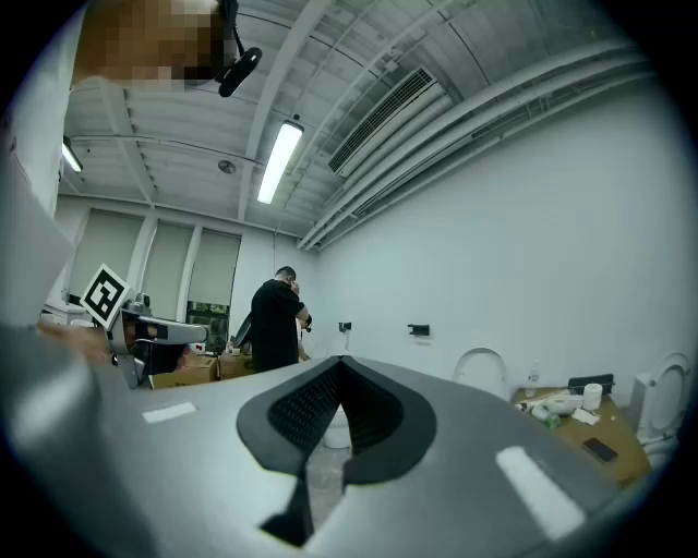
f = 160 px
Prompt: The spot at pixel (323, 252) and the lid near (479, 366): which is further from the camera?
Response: The spot at pixel (323, 252).

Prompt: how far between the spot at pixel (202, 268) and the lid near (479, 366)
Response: 3.76 m.

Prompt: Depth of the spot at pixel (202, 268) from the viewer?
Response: 2.35 m.

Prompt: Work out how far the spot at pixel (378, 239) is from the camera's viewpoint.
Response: 2.02 m.

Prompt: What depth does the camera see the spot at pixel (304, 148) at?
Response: 1.27 m.

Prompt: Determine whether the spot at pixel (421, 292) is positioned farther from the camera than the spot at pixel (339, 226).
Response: No.

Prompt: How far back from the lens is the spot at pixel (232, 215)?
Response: 2.53 m.

